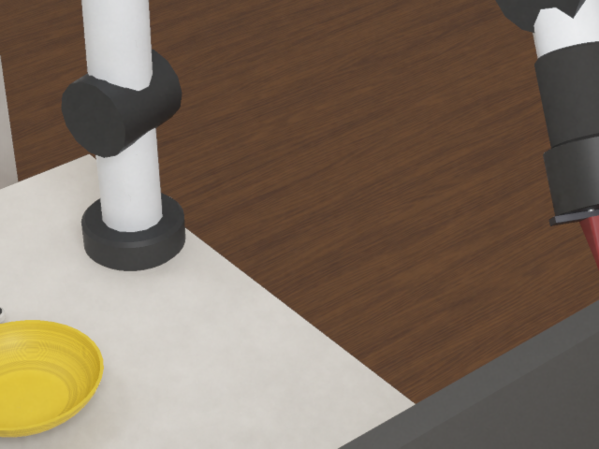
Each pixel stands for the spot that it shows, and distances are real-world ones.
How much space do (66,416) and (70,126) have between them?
0.30 m

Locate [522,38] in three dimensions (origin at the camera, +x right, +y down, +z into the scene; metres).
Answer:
(0.564, -0.469, 3.779)

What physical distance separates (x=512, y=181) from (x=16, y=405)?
2072 mm

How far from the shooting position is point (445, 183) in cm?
323.3

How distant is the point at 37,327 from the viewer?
1.35 m

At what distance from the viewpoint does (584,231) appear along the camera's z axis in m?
1.20

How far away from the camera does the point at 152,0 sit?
3.98 meters

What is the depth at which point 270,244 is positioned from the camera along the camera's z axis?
305.4 centimetres

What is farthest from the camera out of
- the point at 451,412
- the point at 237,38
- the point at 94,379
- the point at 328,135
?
the point at 237,38

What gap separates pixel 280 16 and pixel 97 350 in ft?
8.74

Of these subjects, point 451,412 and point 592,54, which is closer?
point 451,412

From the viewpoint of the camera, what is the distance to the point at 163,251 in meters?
1.47

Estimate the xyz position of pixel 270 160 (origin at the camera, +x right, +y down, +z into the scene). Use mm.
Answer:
(-65, -142, 3319)

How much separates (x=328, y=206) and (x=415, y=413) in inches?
93.38

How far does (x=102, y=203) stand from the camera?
4.814 ft

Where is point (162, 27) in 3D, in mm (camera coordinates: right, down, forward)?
(-353, -507, 3854)

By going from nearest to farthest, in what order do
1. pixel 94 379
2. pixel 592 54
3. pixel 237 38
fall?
pixel 592 54 < pixel 94 379 < pixel 237 38

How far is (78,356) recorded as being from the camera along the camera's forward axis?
133.5 cm

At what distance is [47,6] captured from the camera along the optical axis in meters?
3.96

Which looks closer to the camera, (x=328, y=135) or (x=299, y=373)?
(x=299, y=373)

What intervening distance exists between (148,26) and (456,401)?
662 mm

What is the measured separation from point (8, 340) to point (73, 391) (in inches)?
3.32

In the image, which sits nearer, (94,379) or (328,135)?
(94,379)
